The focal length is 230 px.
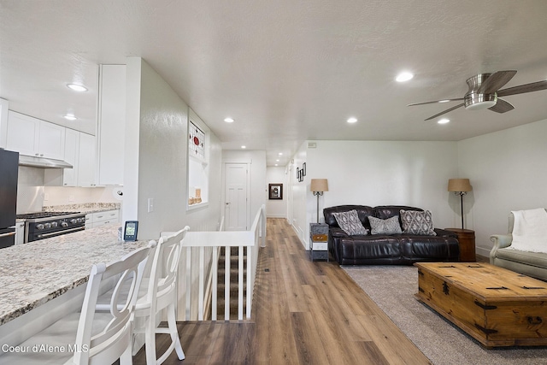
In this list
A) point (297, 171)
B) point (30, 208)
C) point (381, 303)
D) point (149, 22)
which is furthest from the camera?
point (297, 171)

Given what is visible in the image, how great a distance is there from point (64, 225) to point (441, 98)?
17.6 feet

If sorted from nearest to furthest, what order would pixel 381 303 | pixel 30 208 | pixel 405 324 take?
1. pixel 405 324
2. pixel 381 303
3. pixel 30 208

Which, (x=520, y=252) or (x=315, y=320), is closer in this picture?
(x=315, y=320)

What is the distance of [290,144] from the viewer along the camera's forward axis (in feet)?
19.3

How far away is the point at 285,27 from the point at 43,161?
13.4 ft

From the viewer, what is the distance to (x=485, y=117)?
11.9 ft

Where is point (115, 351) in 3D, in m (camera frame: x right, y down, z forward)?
(-0.69, 0.74, 1.01)

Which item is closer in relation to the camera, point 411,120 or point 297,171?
point 411,120

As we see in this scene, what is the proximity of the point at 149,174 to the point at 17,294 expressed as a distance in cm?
133

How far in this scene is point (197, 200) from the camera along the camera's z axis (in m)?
3.88

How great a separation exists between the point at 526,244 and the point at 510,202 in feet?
5.04

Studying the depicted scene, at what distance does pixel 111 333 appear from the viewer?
1.00m

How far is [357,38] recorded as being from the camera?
1.69 m

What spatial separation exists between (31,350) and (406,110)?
13.5ft

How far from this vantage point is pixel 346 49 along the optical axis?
1.82 meters

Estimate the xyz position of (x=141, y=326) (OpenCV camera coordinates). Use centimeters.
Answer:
(-106, 116, 185)

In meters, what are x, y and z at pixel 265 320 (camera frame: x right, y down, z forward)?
(-0.08, 1.40, 2.32)

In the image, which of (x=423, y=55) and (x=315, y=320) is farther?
(x=315, y=320)

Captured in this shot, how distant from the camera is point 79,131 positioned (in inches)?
166

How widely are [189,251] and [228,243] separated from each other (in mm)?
409

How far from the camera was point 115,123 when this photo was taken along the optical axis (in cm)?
198

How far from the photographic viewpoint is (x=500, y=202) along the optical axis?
446 centimetres
